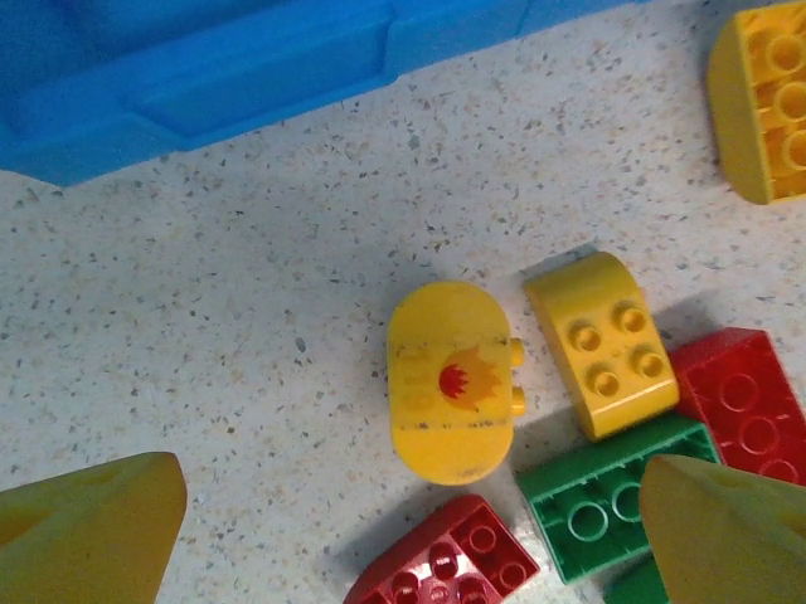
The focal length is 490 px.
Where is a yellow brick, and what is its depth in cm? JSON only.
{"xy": [588, 305], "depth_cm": 16.4}
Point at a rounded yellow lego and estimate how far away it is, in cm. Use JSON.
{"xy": [455, 402], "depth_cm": 15.1}
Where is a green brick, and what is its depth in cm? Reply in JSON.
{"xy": [581, 496], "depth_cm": 16.3}
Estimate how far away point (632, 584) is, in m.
0.18
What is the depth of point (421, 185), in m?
0.18
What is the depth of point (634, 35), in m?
0.18
